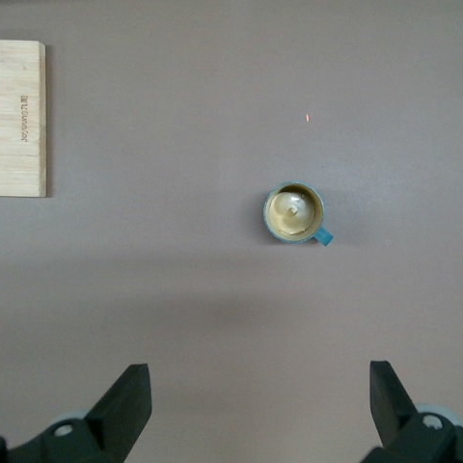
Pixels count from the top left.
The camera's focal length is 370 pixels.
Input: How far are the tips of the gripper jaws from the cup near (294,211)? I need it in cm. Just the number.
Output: 42.4
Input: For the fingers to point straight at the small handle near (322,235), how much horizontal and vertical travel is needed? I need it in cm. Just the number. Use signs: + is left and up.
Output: (-7.1, 0.9)
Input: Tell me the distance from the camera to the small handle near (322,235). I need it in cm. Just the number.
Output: 56.5
